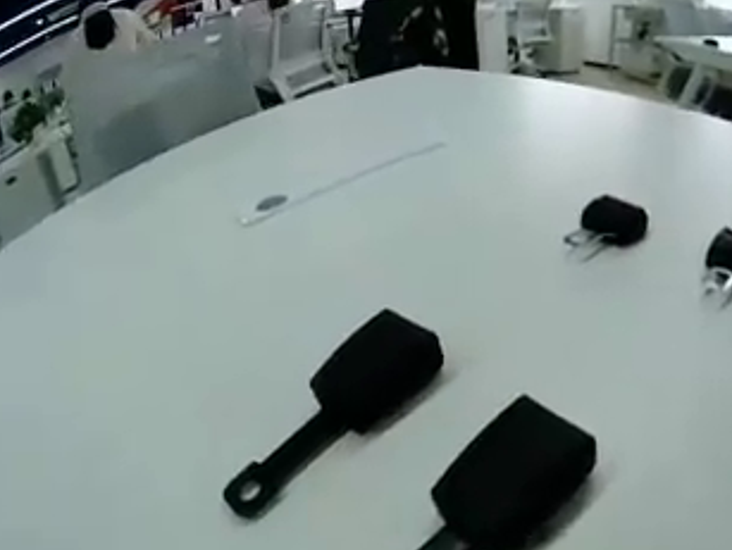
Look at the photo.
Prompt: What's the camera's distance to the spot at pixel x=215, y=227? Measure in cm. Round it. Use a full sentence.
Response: In camera coordinates, the spot at pixel x=215, y=227 has a depth of 55 cm.

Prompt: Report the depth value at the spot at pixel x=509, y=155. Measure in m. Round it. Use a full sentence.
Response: Along the camera's viewing axis, the spot at pixel x=509, y=155 is 0.58 m out.

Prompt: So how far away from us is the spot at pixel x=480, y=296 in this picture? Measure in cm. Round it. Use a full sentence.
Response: Relative to the camera, the spot at pixel x=480, y=296 sits at a depth of 36 cm.

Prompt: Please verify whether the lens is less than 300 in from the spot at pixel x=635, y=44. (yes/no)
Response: yes

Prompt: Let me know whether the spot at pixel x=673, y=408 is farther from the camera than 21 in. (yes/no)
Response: no

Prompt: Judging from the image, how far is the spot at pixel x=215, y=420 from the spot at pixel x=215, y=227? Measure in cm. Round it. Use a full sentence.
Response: Taking depth into account, the spot at pixel x=215, y=420 and the spot at pixel x=215, y=227 are 29 cm apart.

